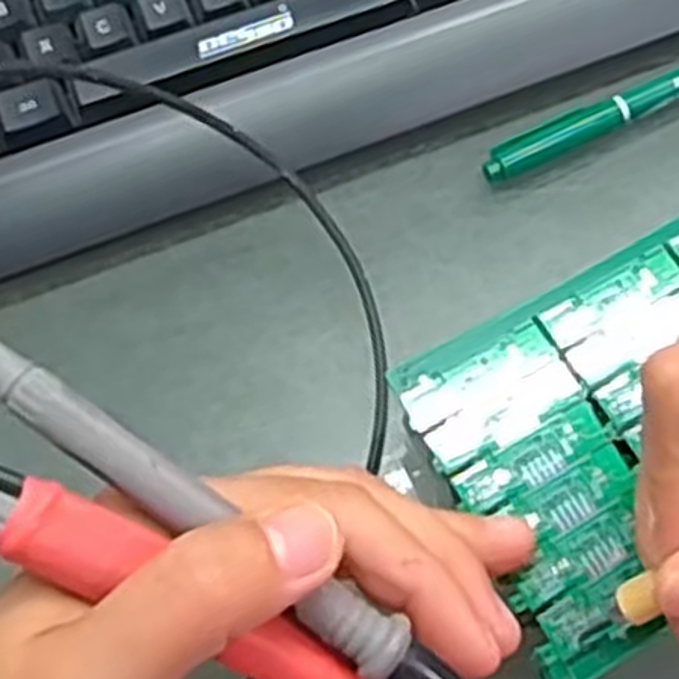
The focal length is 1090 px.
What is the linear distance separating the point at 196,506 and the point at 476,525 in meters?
0.075

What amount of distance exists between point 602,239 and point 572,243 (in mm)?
10

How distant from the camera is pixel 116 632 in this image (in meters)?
0.193

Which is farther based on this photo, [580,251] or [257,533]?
[580,251]

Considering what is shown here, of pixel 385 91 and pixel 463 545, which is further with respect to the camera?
pixel 385 91

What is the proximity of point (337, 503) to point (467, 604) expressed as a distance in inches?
1.40

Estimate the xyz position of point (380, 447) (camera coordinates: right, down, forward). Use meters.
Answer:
(0.012, 0.031, 0.320)

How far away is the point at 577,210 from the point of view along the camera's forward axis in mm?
347

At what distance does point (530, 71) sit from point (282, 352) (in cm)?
12.9

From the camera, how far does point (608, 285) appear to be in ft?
0.959

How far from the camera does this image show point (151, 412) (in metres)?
0.336

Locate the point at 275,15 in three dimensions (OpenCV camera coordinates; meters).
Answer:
(-0.021, -0.106, 0.352)

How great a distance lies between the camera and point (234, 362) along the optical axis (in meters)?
0.342

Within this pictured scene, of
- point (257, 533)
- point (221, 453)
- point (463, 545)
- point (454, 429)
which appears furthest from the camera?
point (221, 453)

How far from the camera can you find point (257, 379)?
1.111 ft

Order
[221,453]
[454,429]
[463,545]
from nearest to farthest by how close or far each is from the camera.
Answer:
[463,545] → [454,429] → [221,453]

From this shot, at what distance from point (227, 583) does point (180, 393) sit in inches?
5.90

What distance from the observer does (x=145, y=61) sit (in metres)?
0.349

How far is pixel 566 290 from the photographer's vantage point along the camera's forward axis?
29.4cm

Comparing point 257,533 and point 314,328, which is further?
point 314,328

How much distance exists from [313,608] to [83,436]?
0.054 meters

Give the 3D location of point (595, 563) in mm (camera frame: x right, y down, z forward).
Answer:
(62, 54, 264)

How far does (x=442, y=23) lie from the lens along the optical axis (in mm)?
358
